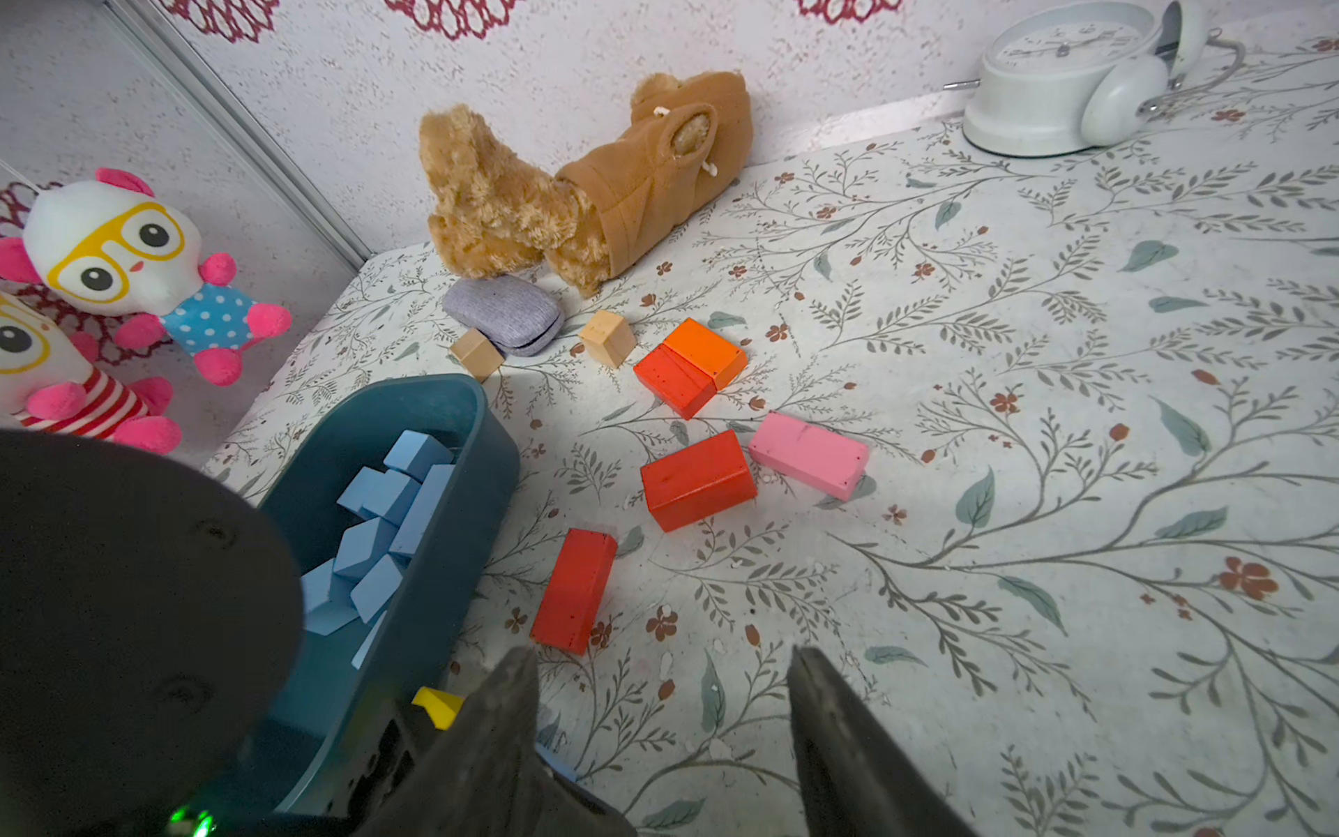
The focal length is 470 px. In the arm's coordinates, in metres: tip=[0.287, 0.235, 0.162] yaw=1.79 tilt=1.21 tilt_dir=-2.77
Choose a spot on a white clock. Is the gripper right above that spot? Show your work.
White clock: pixel (1072, 78)
Going straight down, the gripper lands at: (794, 766)
Offset right in the image ~ 0.258 m
Offset up in the image ~ 0.350 m
Image right, in the arm's axes = (cos(yaw), sin(yaw)) = (cos(1.79), sin(1.79)) = (-0.217, 0.976)
Image up, in the arm's axes = (-sin(yaw), cos(yaw)) = (-0.976, -0.217)
Move = offset right * image right + offset up * image up = 0.258 * (-0.217, 0.976) + 0.350 * (-0.976, -0.217) = (-0.398, 0.176) m
Target = tip + move = (0.287, 0.235) + (-0.398, 0.176) = (-0.111, 0.411) m
Length of the move = sqrt((-0.398)**2 + 0.176**2) = 0.435 m
Lined up (within 0.02 m)? 0.435 >= 0.02, so no
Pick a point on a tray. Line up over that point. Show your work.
Tray: pixel (465, 507)
Going straight down, the gripper lands at: (794, 766)
Offset right in the image ~ -0.163 m
Offset up in the image ~ 0.116 m
Image right, in the arm's axes = (cos(yaw), sin(yaw)) = (cos(1.79), sin(1.79)) = (-0.217, 0.976)
Image up, in the arm's axes = (-sin(yaw), cos(yaw)) = (-0.976, -0.217)
Move = offset right * image right + offset up * image up = -0.163 * (-0.217, 0.976) + 0.116 * (-0.976, -0.217) = (-0.078, -0.184) m
Target = tip + move = (0.287, 0.235) + (-0.078, -0.184) = (0.209, 0.051) m
Length of the move = sqrt((-0.078)**2 + (-0.184)**2) = 0.200 m
Lined up already (within 0.02 m)? 0.200 >= 0.02, so no
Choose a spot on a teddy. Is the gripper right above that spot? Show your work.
Teddy: pixel (580, 190)
Going straight down, the gripper lands at: (794, 766)
Offset right in the image ~ -0.093 m
Offset up in the image ~ 0.350 m
Image right, in the arm's axes = (cos(yaw), sin(yaw)) = (cos(1.79), sin(1.79)) = (-0.217, 0.976)
Image up, in the arm's axes = (-sin(yaw), cos(yaw)) = (-0.976, -0.217)
Move = offset right * image right + offset up * image up = -0.093 * (-0.217, 0.976) + 0.350 * (-0.976, -0.217) = (-0.321, -0.167) m
Target = tip + move = (0.287, 0.235) + (-0.321, -0.167) = (-0.034, 0.068) m
Length of the move = sqrt((-0.321)**2 + (-0.167)**2) = 0.362 m
Lined up (within 0.02 m)? 0.362 >= 0.02, so no
